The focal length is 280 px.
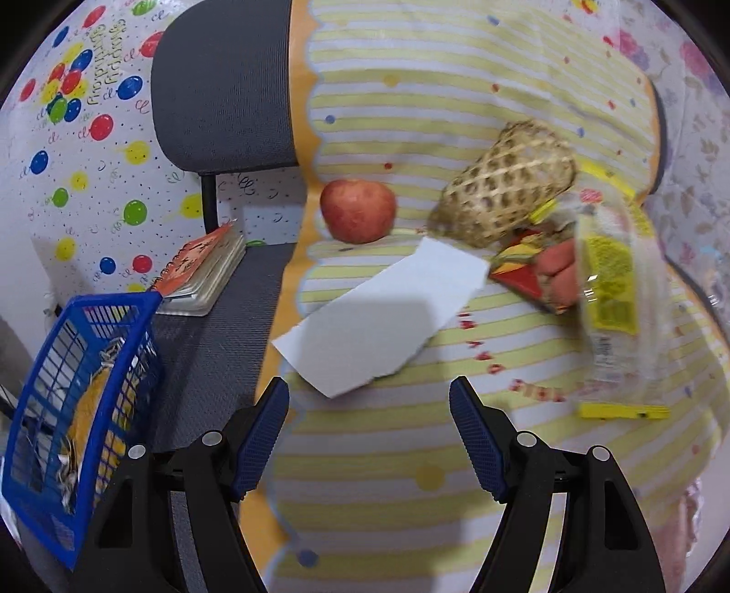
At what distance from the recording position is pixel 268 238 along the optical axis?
16.75 inches

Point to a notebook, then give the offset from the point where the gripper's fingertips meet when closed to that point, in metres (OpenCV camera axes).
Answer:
[200,269], offset (-0.140, -0.070, 0.075)

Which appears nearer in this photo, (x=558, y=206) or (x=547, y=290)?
(x=547, y=290)

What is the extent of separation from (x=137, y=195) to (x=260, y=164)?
0.738 ft

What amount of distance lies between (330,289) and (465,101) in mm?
233

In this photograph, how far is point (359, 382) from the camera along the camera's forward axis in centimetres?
16.3

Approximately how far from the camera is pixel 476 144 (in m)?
0.249

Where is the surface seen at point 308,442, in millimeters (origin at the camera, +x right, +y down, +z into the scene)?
(-32, 70, 138)

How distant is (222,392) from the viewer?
159mm

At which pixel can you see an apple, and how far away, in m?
[358,210], 0.251 m

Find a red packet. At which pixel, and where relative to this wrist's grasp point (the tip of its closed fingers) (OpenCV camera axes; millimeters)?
(519, 278), offset (116, -61, 63)

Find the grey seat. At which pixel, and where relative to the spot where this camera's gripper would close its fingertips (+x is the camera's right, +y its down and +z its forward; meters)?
(205, 347), offset (-0.121, -0.008, 0.054)

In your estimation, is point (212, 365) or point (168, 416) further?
point (212, 365)

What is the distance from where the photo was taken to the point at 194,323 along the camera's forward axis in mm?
202

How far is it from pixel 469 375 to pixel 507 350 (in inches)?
1.33

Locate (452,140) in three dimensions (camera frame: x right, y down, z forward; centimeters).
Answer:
(8.8, -17.8, 24.6)

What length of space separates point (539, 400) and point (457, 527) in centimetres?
8.6

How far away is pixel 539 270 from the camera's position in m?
0.181

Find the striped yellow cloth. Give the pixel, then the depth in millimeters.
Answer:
(409, 479), 121 millimeters

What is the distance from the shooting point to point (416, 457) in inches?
5.04

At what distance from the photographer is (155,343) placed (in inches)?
5.94

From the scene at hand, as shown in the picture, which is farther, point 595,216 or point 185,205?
point 185,205

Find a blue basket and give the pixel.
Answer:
(78, 409)
